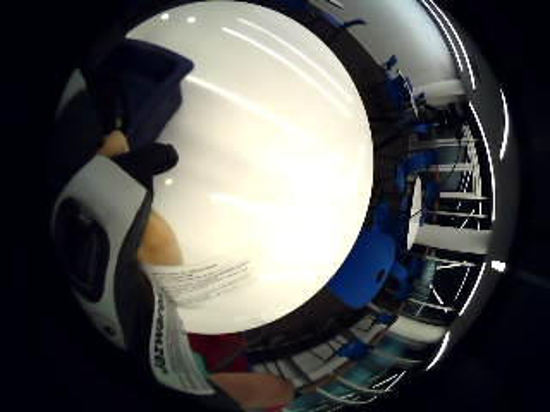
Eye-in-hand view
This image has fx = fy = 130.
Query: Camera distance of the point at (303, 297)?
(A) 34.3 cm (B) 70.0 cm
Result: A
